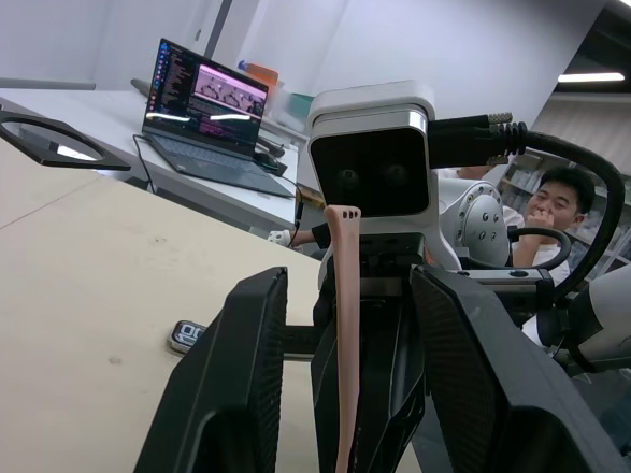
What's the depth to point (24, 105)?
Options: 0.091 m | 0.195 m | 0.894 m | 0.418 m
0.894 m
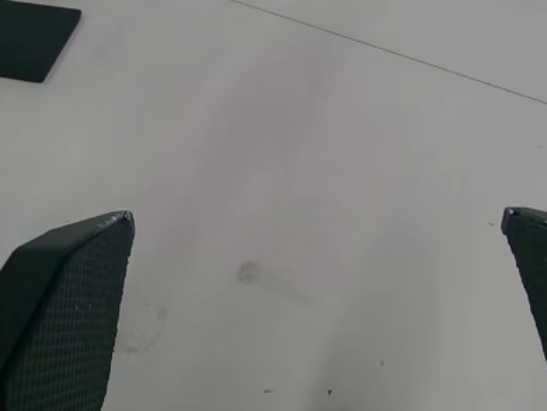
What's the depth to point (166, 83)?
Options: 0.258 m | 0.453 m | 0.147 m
0.258 m
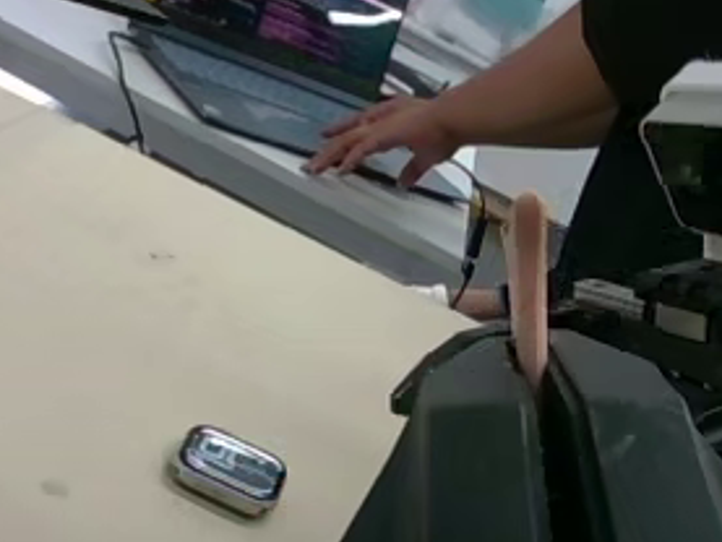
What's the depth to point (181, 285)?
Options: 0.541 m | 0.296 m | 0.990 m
0.541 m
